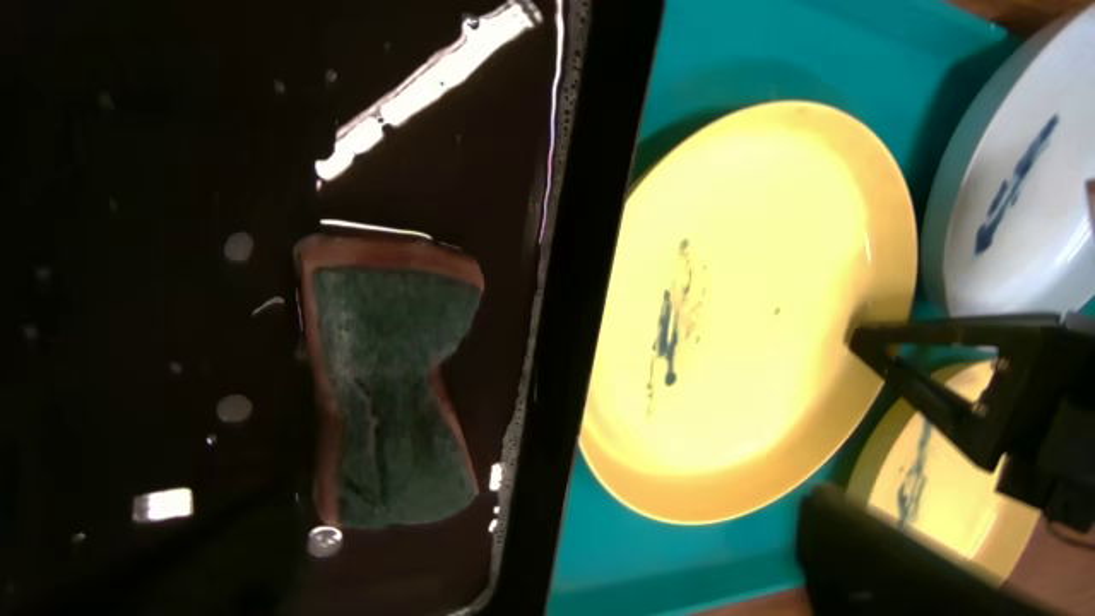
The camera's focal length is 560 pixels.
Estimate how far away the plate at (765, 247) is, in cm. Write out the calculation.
Physical size ≈ 18.9 cm
Edge pixels: (714, 520), (798, 101)
Size in the image = √((798 - 714)² + (520 - 101)²) = 427 px
Depth = focal length × physical size / size in the image = 560 × 18.9 / 427 = 24.8 cm
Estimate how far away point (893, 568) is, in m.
0.07
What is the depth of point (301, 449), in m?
0.19
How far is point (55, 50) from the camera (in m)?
0.13
